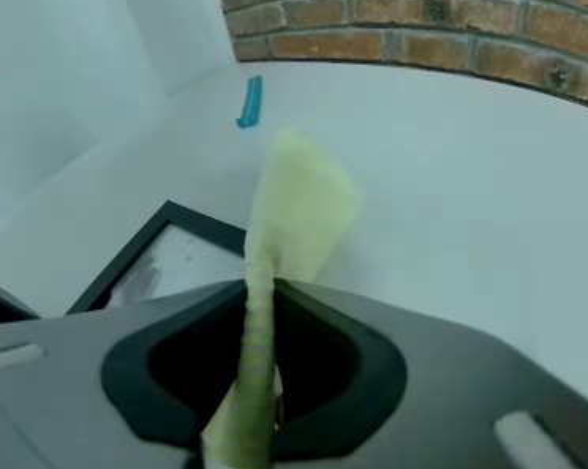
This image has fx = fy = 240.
From where this photo was taken, how far away is point <180, 160>? In inches, please. Number only.
8.8
Which is nearer to us in this shot, point <223, 210> or point <278, 296>?
point <278, 296>
Say the depth of point <75, 139>. In inches, please. Number only.
10.9
Please tell me the depth of point <418, 57> as seen from the camera. In inches, please. Number only.
10.5
What distance separates point <237, 299> from the camera? In inches, please. Number only.
4.0
the depth at point <378, 239>? In inches, please. Number only.
5.7
Compute the norm of the vector from point <180, 160> to point <418, 57>. In inches, please. Number only.
14.1
